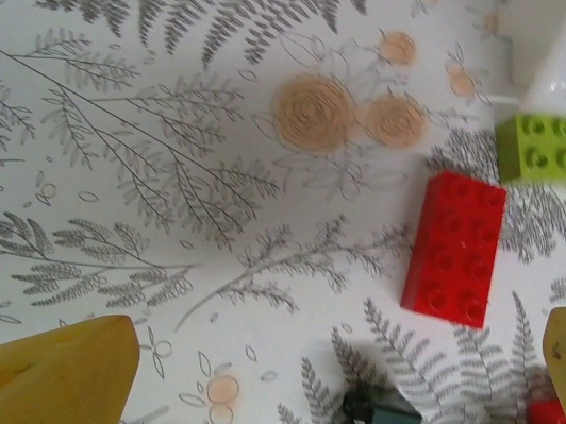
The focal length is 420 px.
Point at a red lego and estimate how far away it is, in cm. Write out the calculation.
Position in the image: (460, 225)
Edges: (441, 317), (472, 178)
Apparent size = sqrt((472 - 441)**2 + (317 - 178)**2) = 142 px
True size ~ 6.2 cm
Distance from the camera = focal length * true size / apparent size = 420 * 6.2 / 142 = 18.3 cm
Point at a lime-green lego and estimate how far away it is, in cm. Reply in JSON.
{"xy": [539, 148], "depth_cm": 19.4}
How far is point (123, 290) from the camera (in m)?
0.175
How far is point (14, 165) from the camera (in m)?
0.179
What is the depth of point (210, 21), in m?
0.203
